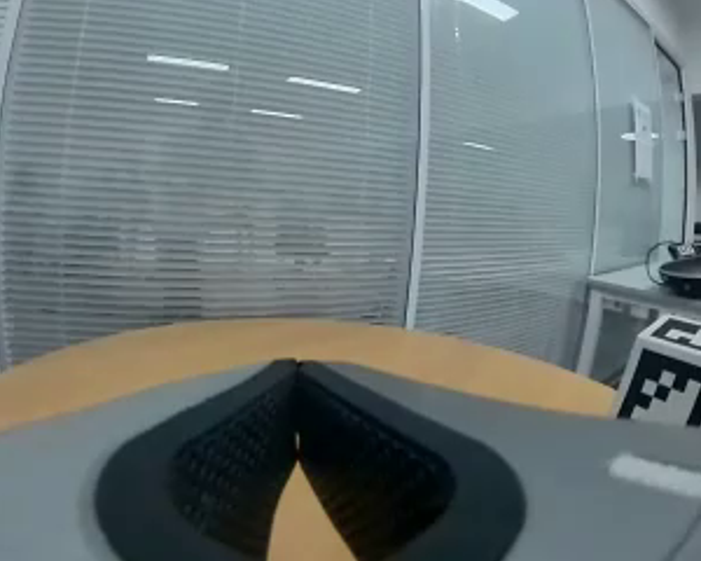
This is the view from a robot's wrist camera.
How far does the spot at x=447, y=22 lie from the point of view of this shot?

929 mm

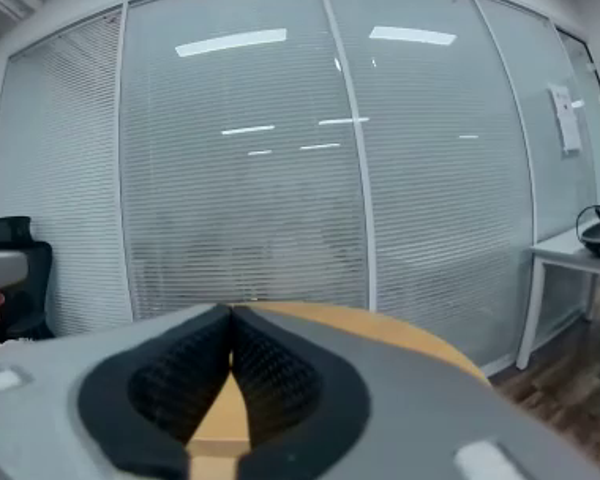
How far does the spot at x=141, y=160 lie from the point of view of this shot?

857 mm

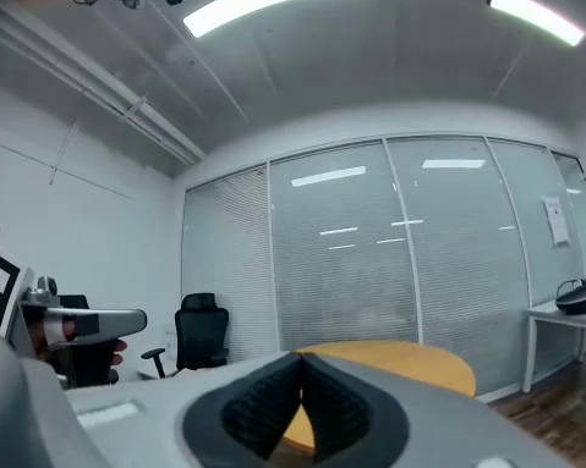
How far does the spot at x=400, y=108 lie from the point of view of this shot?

1551 mm

